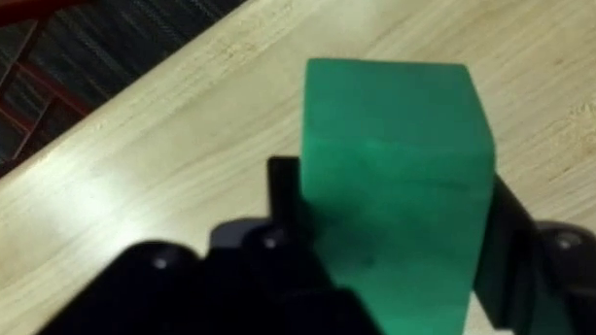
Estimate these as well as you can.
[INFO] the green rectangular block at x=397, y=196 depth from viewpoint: 14.7 centimeters
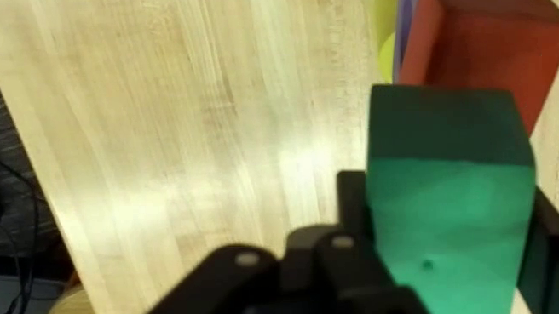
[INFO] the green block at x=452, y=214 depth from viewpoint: 14.2 centimeters
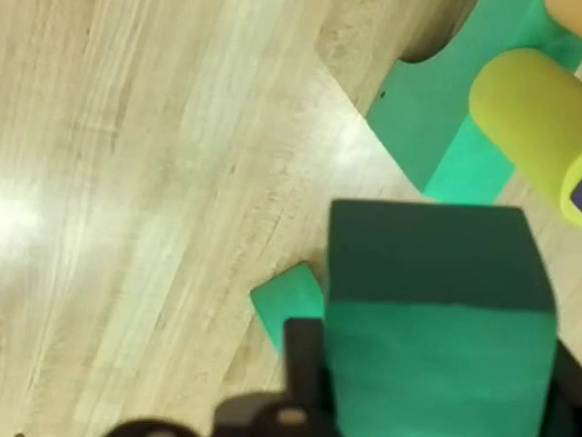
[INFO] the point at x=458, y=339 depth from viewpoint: 14.6 centimeters
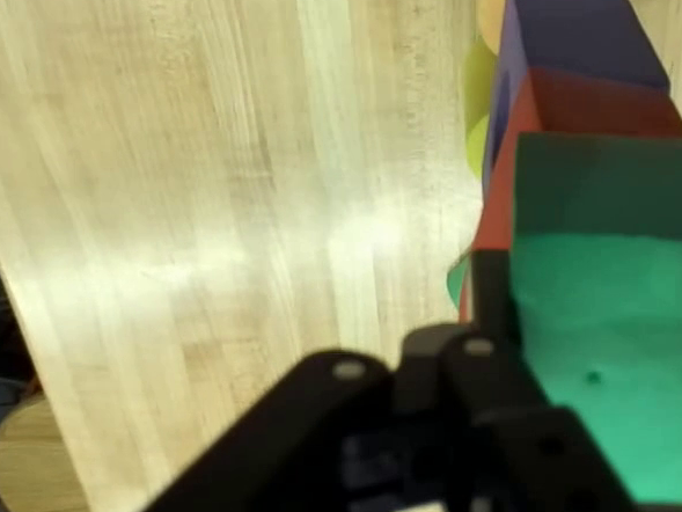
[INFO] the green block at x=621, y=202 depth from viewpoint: 14.4 centimeters
